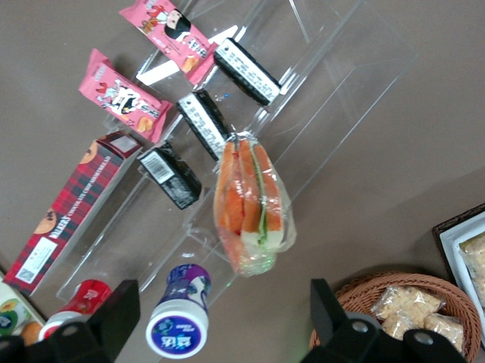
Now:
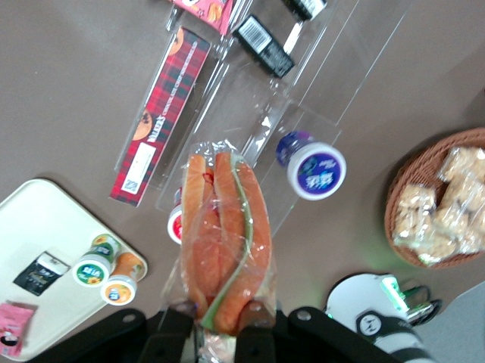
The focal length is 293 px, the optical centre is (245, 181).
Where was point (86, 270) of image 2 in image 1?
out of view
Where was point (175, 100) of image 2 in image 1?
[82, 205]
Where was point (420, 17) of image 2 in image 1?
[368, 151]
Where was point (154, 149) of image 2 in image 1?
[55, 245]
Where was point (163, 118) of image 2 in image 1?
[68, 218]
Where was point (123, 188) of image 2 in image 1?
[17, 276]
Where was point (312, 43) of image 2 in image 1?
hidden
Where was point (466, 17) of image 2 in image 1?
[414, 159]
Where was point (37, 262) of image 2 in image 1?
out of view
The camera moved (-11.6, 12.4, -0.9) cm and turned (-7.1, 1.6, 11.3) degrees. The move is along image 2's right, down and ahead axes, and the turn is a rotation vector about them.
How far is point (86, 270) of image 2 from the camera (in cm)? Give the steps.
In image 1: out of view, so can't triangulate
Depth ~ 46.5 cm
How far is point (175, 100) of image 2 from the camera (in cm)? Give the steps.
In image 1: (82, 205)
Lens distortion: small
Corrected for the turn = (82, 205) rotated by (7.1, -1.6, -11.3) degrees = (77, 201)
Shift in y = 201 - 100 = 101 px
Pixels from centre = 201 - 181 = 20 px
Depth = (focal length * move down - pixels from centre * move ahead) / shift = (293 * 12.4 - 20 * (-0.9)) / 101 = (3633.2 - (-18)) / 101 = 3651.2 / 101 = 36.2 cm
